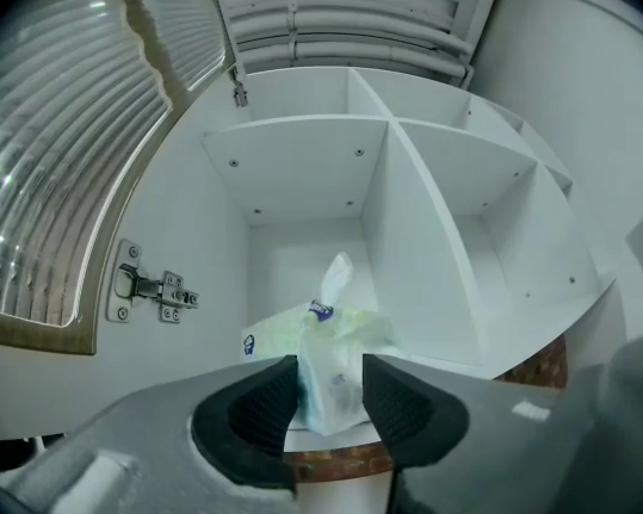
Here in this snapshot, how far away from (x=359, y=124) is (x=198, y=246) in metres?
0.271

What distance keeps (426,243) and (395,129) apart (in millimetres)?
163

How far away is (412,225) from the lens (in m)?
0.199

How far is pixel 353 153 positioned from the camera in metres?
0.265

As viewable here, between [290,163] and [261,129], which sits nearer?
[261,129]

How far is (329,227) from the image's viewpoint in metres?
0.417

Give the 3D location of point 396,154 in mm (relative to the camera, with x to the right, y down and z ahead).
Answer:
(98, -138, 212)

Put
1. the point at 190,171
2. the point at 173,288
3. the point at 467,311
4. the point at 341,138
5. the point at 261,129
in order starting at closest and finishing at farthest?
the point at 467,311
the point at 173,288
the point at 190,171
the point at 261,129
the point at 341,138

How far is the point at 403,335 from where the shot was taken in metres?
0.235

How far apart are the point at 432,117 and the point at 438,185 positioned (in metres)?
0.331

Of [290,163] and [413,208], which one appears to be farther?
[290,163]

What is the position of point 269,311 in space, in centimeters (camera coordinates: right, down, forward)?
(-10.7, 11.0, 34.7)

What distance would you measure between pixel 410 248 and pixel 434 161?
20.6 cm

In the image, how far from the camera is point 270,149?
0.248 metres

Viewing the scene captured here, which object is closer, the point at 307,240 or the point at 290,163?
the point at 290,163

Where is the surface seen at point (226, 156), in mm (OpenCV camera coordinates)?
(-148, -156, 246)

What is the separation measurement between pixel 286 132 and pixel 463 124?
62.5 centimetres

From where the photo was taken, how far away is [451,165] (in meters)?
0.281

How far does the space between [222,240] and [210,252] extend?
45 millimetres

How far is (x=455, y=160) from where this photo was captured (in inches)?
10.60

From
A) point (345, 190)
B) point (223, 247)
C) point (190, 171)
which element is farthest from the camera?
point (345, 190)

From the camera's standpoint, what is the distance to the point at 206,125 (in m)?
0.218

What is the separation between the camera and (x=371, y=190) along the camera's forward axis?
32.5 cm
